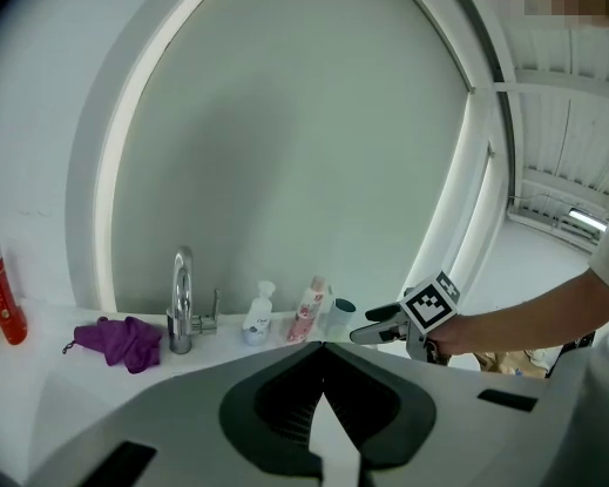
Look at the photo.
[request] Distance, pixel (x=426, y=128) to pixel (x=344, y=181) in m? Digits only.
[reply] 0.587
[request] How much distance separates the camera from pixel (x=411, y=281) in m? Digits only.
[reply] 1.010
[request] If I drew a straight line from pixel (x=485, y=293) to pixel (x=309, y=255), how long would it be in m? Digits only.
[reply] 2.902
[request] Need depth of pixel (x=311, y=123) from the camera. (in m) Digits only.
[reply] 0.497
[request] distance from camera to pixel (x=485, y=293) in m? Digits only.
[reply] 1.750
[request] What is the depth value of pixel (x=344, y=181) in m? Digits only.
[reply] 0.613
[request] If I'm looking through this camera, how far away is pixel (x=212, y=122) in m? Digits only.
[reply] 0.396
